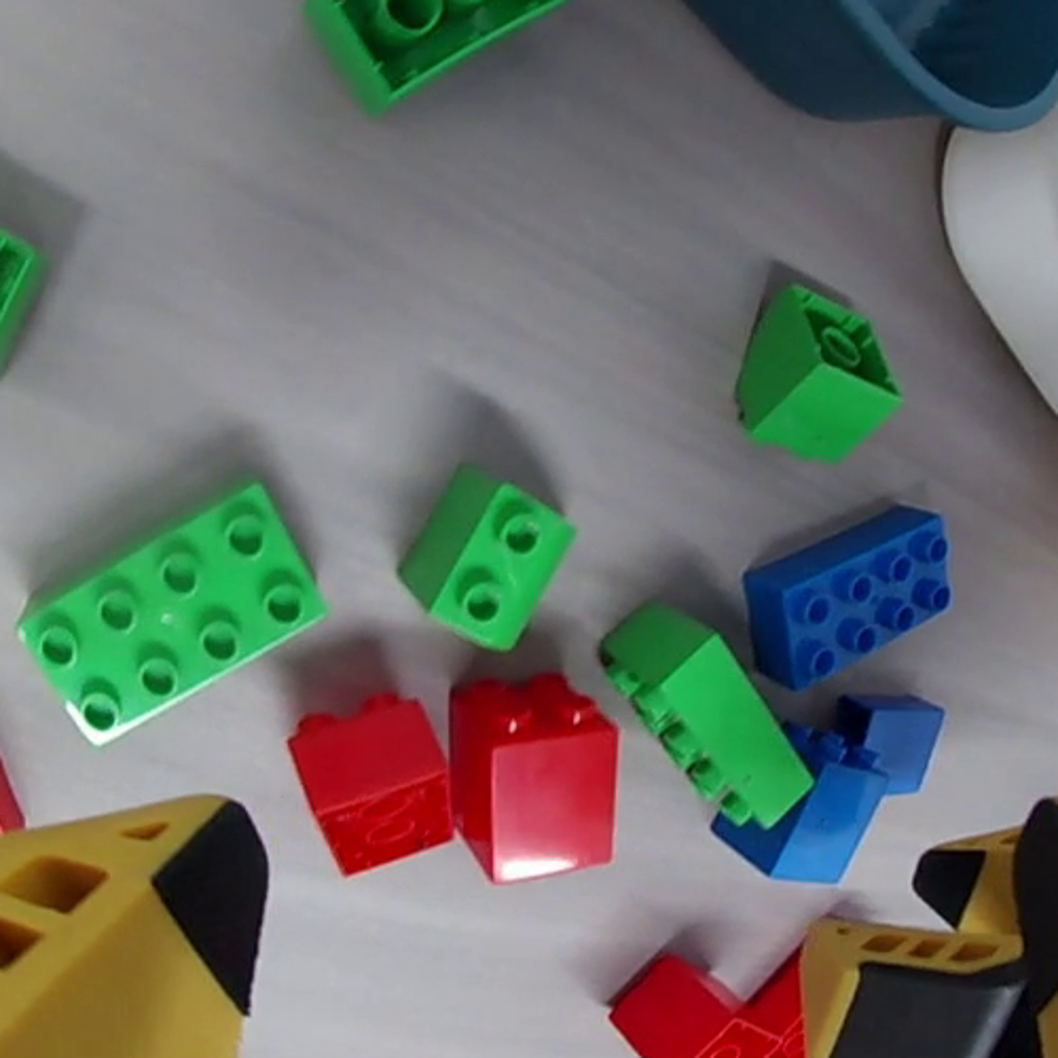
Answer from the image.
Prompt: If the image were mirrored left-to-right, which side would the green brick at (398, 13) be on relative to the small blue brick at (838, 599), left or right?
Options: left | right
Response: right

Prompt: To drag a cursor across this photo from the green brick at (398, 13) to the small blue brick at (838, 599), which way would you move the mouse, left or right?
Options: right | left
Response: right

